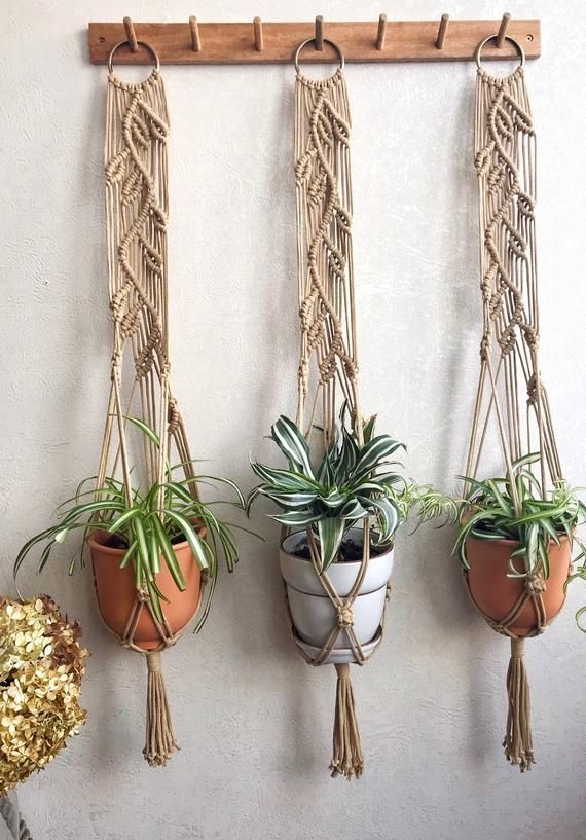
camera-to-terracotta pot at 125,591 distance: 104cm.
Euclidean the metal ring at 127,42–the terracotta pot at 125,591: 66cm.
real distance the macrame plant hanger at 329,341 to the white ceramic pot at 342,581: 30cm.
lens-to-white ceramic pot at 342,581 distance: 103cm.
